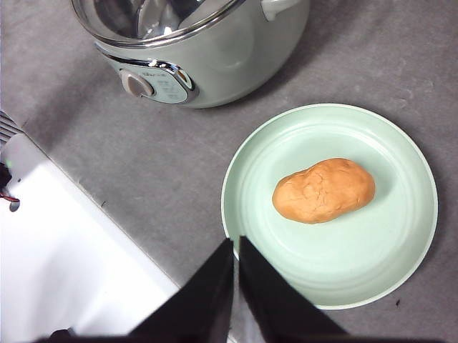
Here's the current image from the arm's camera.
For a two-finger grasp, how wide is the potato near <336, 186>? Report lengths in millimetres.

51

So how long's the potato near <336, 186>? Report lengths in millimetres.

89

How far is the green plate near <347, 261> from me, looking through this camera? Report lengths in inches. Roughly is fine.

12

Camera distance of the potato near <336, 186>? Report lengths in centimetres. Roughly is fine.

28

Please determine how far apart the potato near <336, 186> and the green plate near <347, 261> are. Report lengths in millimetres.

78

